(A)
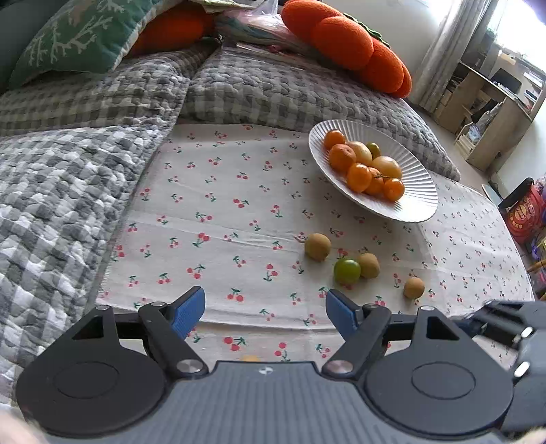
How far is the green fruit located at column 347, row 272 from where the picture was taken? approx. 24.0 cm
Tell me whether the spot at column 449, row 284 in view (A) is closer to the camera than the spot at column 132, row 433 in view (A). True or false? false
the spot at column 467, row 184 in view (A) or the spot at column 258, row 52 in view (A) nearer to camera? the spot at column 258, row 52 in view (A)
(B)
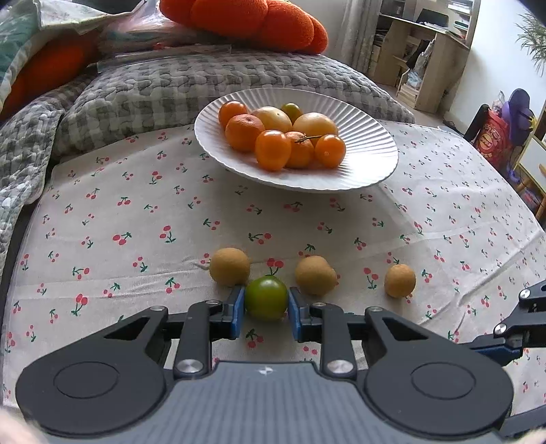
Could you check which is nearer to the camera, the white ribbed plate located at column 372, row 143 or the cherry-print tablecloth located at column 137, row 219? the cherry-print tablecloth
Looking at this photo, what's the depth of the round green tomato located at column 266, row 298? approx. 14.1 cm
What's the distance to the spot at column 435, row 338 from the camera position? approx. 6.3 cm
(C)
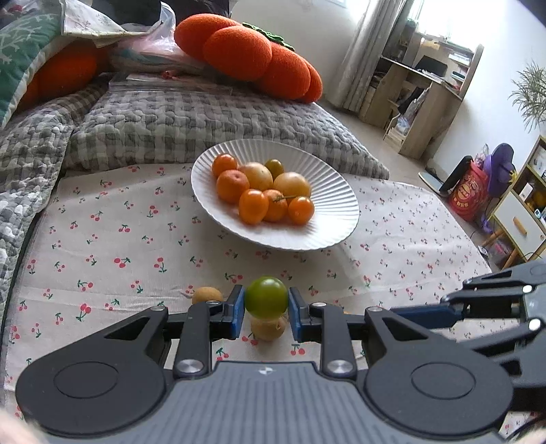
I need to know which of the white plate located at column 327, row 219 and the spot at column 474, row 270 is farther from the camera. the spot at column 474, row 270
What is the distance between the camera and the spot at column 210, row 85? approx. 43.3 cm
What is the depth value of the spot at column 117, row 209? approx. 26.4 cm
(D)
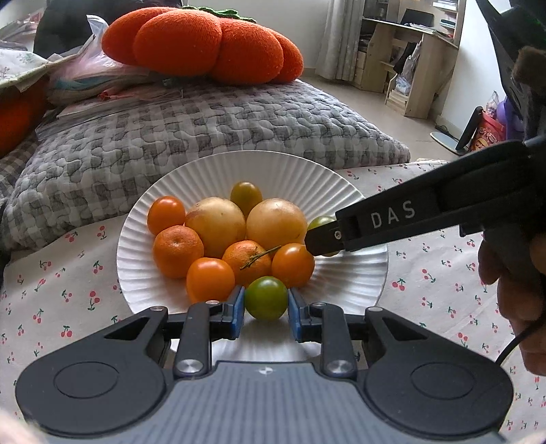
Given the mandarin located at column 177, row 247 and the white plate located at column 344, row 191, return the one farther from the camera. the white plate
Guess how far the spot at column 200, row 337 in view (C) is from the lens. approx. 7.6 cm
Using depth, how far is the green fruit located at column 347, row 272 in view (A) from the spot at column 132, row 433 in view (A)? approx. 23.2 cm
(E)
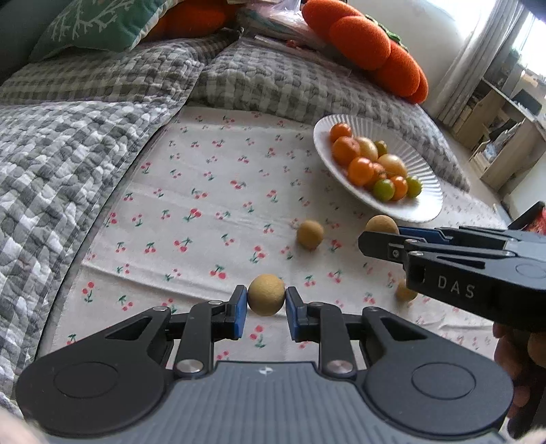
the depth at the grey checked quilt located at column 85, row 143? approx. 20.5 cm
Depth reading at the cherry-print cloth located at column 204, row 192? approx. 26.8 cm
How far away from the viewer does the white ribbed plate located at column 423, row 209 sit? approx. 29.1 cm
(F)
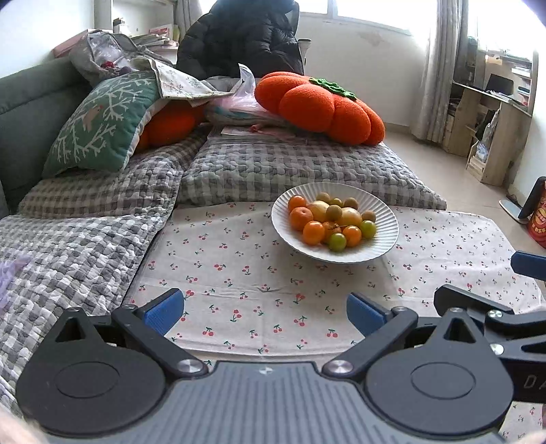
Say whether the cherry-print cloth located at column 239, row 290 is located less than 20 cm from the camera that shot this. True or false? false
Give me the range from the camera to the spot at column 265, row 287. approx. 34.8 cm
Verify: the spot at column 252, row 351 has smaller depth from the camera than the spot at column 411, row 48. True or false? true
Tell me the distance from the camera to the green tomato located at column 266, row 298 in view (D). approx. 14.0 cm
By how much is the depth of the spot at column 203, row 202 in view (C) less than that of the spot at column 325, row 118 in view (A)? 13.3 cm
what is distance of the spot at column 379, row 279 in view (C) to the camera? approx. 29.6 cm
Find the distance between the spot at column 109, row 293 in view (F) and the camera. approx. 29.1 cm
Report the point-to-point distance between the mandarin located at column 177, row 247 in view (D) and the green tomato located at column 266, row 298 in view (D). approx. 6.9 cm
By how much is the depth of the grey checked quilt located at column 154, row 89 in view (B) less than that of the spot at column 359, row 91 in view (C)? 170.8 cm
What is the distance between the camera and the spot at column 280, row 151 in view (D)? approx. 28.2 cm
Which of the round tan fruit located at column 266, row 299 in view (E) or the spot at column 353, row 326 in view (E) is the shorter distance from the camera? the spot at column 353, row 326 in view (E)
